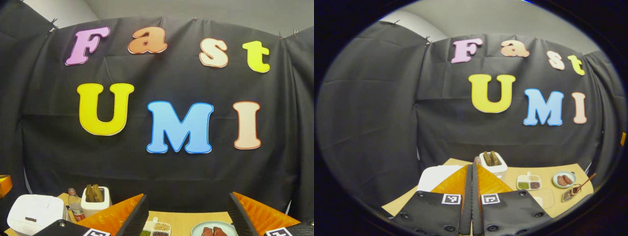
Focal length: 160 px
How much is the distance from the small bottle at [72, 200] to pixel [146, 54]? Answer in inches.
35.5 inches
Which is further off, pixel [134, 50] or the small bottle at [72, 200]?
I'd go with pixel [134, 50].
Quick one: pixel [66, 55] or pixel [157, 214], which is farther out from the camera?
The more distant is pixel [66, 55].
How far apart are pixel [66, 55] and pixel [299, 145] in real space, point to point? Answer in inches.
Best guess: 63.5 inches.
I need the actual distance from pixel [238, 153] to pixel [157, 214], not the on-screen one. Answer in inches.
roughly 22.4 inches
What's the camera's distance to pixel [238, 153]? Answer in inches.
Pixel [238, 153] sits about 30.5 inches away.
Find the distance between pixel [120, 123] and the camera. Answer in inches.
About 32.0 inches from the camera.
